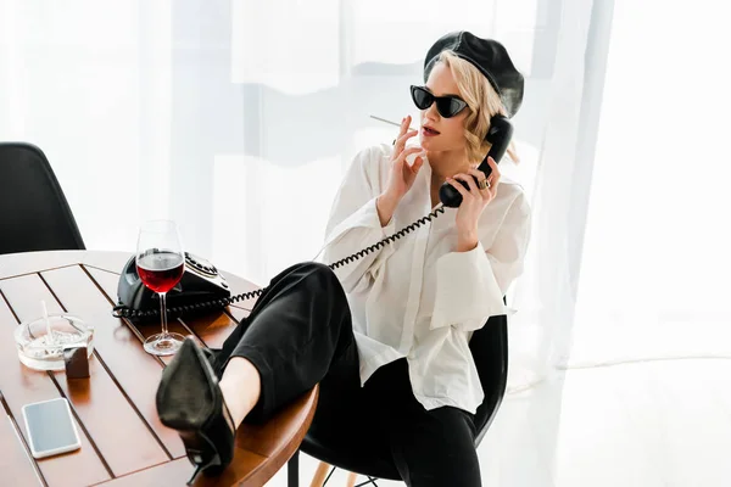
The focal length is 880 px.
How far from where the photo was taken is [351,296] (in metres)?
1.98

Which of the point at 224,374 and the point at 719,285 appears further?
the point at 719,285

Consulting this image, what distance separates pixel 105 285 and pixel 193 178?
1.39 m

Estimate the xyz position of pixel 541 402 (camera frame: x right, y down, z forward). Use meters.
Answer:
(0.56, 0.51, 2.81)

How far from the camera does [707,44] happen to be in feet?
8.91

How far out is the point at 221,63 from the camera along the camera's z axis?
2875 millimetres

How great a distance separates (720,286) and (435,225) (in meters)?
1.55

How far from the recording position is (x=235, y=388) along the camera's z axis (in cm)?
127

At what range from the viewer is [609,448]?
2637 millimetres

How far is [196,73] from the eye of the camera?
2.88 metres

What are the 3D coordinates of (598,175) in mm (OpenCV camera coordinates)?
(747, -216, 2822)

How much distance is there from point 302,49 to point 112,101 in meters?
0.66

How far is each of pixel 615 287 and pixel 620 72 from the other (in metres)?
0.75

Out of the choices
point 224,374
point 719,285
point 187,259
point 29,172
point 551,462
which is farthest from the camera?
point 719,285

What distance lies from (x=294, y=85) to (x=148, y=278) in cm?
155

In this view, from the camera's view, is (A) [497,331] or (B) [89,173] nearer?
(A) [497,331]

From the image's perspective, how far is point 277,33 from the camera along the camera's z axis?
2789 millimetres

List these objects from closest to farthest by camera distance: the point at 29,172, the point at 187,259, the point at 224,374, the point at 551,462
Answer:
the point at 224,374
the point at 187,259
the point at 29,172
the point at 551,462

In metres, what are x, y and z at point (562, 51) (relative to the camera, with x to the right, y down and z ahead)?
(0.59, -0.57, 2.62)

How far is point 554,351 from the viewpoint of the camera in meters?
2.94

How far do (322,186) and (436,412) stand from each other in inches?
54.1

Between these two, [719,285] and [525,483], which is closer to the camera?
[525,483]

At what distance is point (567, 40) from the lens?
103 inches
